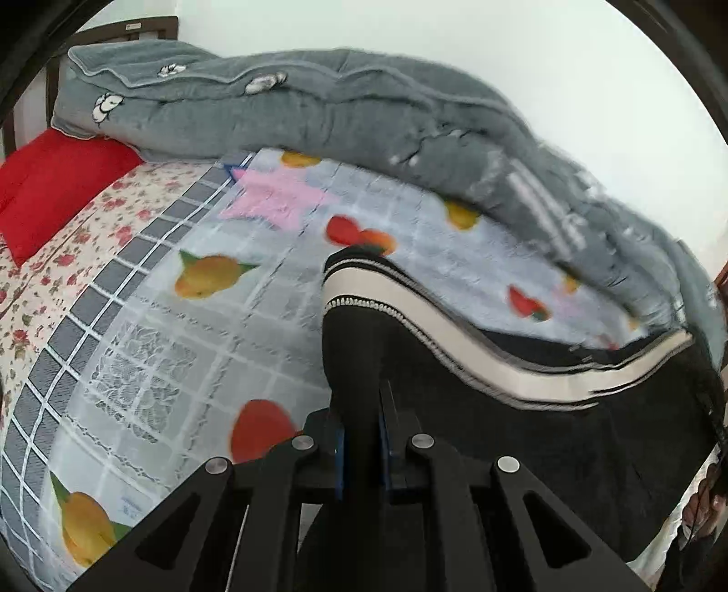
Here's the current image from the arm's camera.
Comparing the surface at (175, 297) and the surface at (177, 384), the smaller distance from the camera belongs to the surface at (177, 384).
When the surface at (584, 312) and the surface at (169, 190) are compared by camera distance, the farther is the surface at (584, 312).
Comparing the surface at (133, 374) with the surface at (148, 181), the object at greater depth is the surface at (148, 181).
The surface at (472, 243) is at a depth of 34.9 cm.
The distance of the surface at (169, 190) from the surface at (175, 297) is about 20.5 cm.
